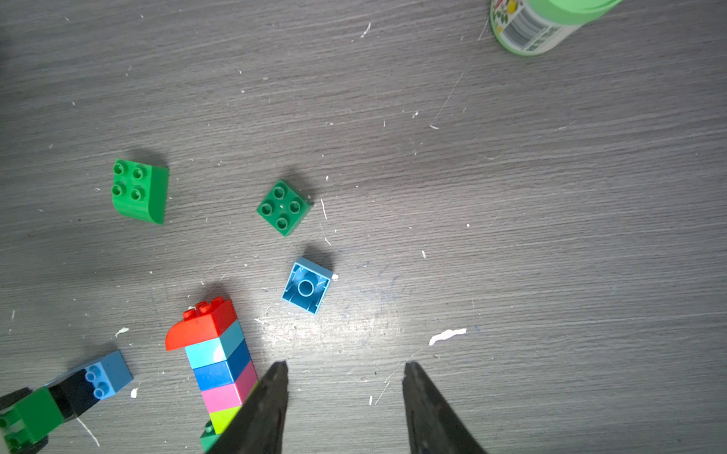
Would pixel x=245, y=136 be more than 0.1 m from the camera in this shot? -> Yes
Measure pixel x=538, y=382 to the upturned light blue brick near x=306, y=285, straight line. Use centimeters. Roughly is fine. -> The distance is about 22 cm.
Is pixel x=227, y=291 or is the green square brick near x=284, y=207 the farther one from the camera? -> Pixel x=227, y=291 lies farther out.
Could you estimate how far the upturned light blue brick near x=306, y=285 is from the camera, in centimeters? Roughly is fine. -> It's roughly 21 cm from the lens.
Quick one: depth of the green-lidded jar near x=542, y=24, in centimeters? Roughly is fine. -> About 16 cm from the camera.
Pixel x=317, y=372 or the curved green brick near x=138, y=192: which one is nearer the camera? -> The curved green brick near x=138, y=192.
